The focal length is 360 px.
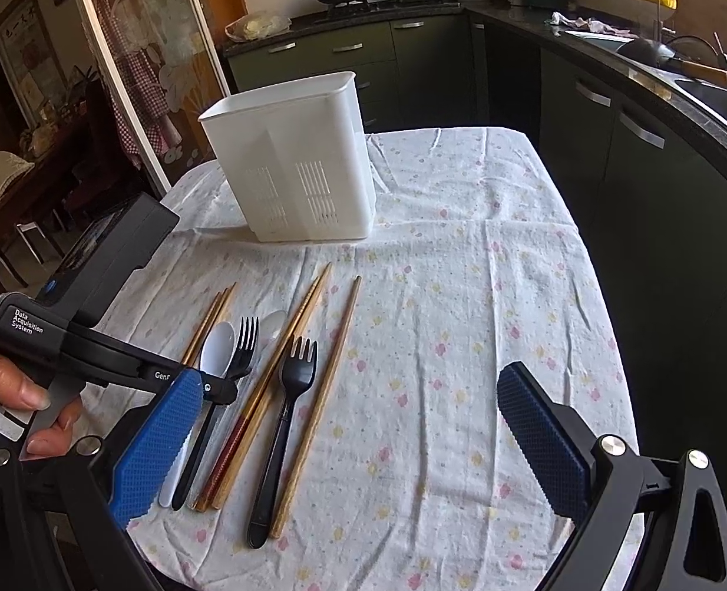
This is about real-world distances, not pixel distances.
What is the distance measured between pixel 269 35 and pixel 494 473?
2.08 m

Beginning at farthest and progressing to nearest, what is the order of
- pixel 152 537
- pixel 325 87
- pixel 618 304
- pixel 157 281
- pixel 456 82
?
pixel 456 82
pixel 618 304
pixel 157 281
pixel 325 87
pixel 152 537

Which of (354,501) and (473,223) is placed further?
(473,223)

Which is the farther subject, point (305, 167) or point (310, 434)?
point (305, 167)

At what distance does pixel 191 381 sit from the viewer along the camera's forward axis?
4.03 inches

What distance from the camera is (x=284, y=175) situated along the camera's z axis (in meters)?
0.32

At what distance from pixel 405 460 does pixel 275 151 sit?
0.890ft

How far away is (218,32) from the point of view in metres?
1.49

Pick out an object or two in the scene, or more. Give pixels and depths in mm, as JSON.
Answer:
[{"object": "floral cloth", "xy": [466, 293], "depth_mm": 303}]

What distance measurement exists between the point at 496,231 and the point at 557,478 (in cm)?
30.0

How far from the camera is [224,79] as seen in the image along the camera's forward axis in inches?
62.66

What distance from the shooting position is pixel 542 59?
76.3 centimetres

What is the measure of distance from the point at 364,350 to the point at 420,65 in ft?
5.96

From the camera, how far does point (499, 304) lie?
0.29 metres

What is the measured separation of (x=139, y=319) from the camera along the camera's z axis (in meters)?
0.35

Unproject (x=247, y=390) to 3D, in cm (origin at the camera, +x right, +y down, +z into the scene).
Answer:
(-9.3, 7.8, 27.6)

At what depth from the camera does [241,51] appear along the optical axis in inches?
59.81

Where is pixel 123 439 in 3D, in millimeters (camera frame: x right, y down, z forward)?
(-58, 37, 70)
